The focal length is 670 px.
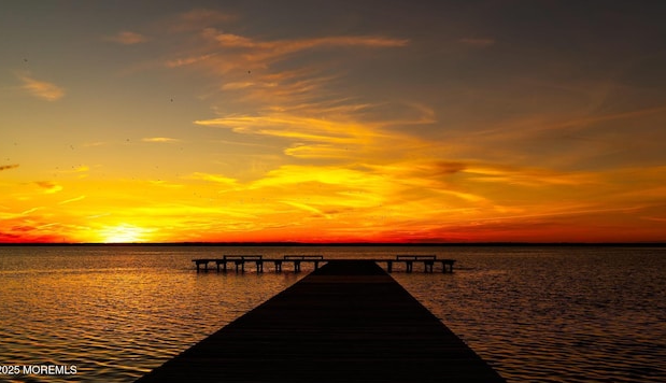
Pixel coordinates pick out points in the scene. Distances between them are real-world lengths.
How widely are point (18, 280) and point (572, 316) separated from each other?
163 feet

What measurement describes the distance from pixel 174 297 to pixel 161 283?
15.2 m

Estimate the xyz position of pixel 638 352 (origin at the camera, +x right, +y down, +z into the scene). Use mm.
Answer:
(9004, 4744, 19832)

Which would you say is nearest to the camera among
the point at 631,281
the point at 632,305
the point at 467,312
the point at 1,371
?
the point at 1,371

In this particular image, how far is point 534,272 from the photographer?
76.1 metres

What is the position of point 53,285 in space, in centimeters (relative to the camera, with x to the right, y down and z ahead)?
(-2162, 728, 5181)

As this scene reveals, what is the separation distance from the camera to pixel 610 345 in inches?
826

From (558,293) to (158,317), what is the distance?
26523mm

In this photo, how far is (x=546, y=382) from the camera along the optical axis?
1534 cm

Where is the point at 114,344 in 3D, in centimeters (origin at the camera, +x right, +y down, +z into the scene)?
(-679, 477, 2085)

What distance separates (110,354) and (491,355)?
10757mm

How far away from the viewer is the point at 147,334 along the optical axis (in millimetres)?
23505

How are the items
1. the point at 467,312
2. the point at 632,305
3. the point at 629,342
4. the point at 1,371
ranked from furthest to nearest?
the point at 632,305, the point at 467,312, the point at 629,342, the point at 1,371

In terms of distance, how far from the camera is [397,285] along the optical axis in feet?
109

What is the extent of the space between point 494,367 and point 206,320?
14.4m

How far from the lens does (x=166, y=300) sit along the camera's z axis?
36857 mm

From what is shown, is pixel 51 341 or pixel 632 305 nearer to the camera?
pixel 51 341

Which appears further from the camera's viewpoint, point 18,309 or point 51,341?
point 18,309

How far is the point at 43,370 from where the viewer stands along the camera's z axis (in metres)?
16.9

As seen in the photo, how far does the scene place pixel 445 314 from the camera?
2929 centimetres

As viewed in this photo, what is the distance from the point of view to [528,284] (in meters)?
52.4

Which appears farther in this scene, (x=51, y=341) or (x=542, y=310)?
(x=542, y=310)

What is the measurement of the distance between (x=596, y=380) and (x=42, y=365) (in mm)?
14060
